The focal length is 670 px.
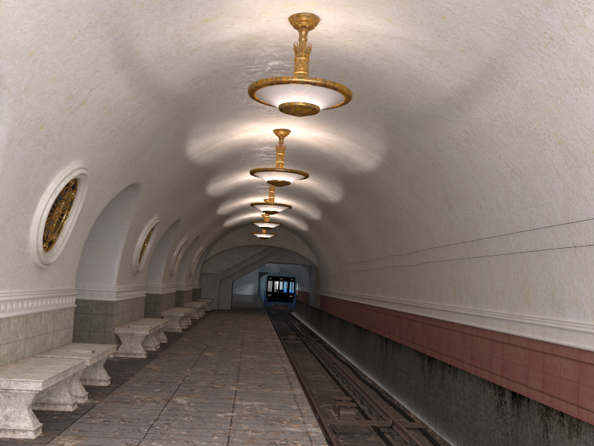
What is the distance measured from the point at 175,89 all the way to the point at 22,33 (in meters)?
3.22

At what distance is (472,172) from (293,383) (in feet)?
12.9

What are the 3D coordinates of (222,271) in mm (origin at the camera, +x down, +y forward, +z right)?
(2270, 31084, -3465)

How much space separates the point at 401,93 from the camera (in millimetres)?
7976

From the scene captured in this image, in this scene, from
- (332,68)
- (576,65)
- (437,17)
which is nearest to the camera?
(576,65)

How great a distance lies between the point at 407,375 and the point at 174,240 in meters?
7.26

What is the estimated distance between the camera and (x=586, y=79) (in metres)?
5.20

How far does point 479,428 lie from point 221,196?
10.3 metres

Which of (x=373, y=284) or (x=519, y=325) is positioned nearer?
(x=519, y=325)

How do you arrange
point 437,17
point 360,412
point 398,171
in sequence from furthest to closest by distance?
point 360,412 > point 398,171 > point 437,17

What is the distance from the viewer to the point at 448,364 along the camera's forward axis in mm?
11089

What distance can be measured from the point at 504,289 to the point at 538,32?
408cm

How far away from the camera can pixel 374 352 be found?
17.6m

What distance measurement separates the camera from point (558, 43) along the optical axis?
5.16 meters

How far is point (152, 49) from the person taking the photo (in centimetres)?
639

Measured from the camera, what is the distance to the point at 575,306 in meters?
6.67

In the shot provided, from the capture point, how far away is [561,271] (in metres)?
6.92

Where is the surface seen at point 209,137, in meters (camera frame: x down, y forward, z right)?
(-1.37, 10.88, -1.41)

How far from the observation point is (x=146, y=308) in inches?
690

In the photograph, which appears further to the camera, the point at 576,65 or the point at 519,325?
the point at 519,325

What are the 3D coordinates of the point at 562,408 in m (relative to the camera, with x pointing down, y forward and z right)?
(1.89, 6.83, 2.71)

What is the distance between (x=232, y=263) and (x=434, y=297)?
792 inches

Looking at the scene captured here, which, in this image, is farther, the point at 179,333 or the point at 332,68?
the point at 179,333
